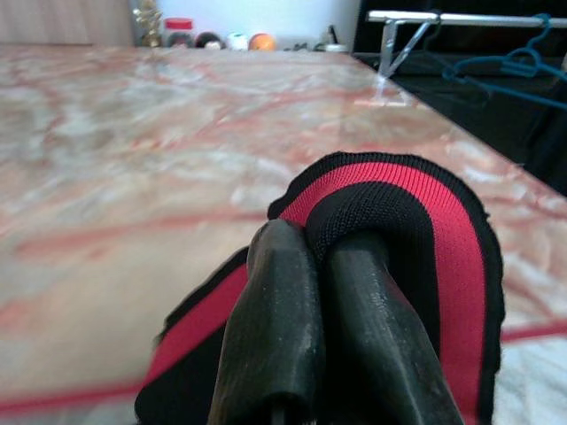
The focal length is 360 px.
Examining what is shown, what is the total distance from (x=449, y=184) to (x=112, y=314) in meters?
0.20

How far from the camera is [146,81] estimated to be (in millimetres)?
618

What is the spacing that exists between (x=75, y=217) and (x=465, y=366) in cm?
29.0

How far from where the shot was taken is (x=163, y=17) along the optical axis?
130.9 cm

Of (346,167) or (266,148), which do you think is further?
(266,148)

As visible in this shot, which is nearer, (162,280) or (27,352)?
(27,352)

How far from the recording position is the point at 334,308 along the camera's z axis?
6.6cm

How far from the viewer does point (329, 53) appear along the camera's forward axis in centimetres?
91.5

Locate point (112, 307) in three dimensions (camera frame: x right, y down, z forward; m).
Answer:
(-0.104, 0.058, 0.217)

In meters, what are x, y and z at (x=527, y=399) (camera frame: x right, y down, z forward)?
(0.126, 0.098, 0.188)

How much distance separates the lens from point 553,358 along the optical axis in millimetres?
210

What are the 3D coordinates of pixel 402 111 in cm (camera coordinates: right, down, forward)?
(18.2, -15.8, 56.4)

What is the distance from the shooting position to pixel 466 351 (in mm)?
94

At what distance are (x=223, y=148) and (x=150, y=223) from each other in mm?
151

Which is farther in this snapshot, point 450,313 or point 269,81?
point 269,81

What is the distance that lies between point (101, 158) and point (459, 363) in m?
0.38

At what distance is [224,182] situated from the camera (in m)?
0.34

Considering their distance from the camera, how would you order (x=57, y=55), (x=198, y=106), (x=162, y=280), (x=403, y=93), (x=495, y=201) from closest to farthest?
(x=162, y=280), (x=495, y=201), (x=198, y=106), (x=403, y=93), (x=57, y=55)

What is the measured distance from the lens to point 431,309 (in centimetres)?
9.2

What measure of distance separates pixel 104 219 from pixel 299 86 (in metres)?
0.46

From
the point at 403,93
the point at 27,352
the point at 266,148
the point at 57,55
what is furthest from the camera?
the point at 57,55

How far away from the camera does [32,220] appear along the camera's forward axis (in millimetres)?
279

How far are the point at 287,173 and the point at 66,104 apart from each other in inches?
13.79
